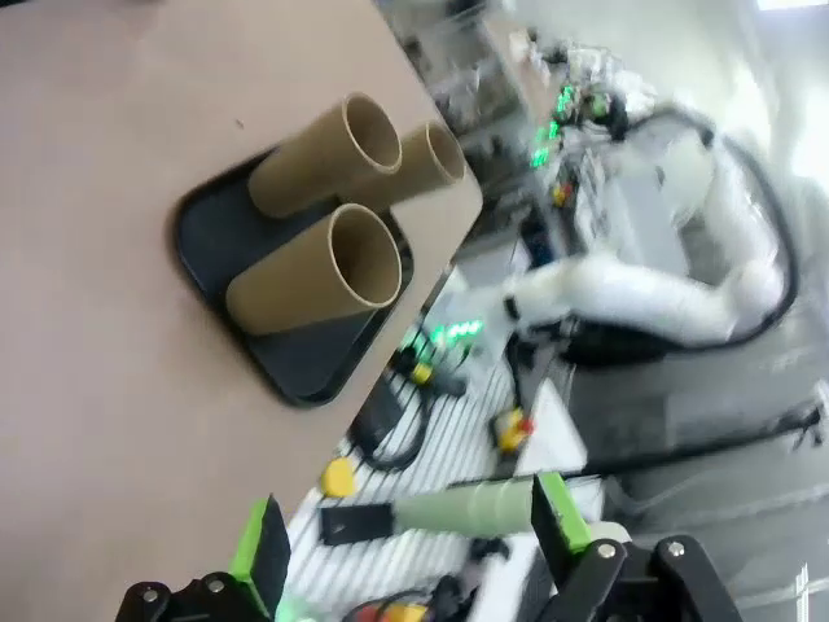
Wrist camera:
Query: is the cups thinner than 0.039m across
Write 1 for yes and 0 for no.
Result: 0
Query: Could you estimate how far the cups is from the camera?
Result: About 0.345m.
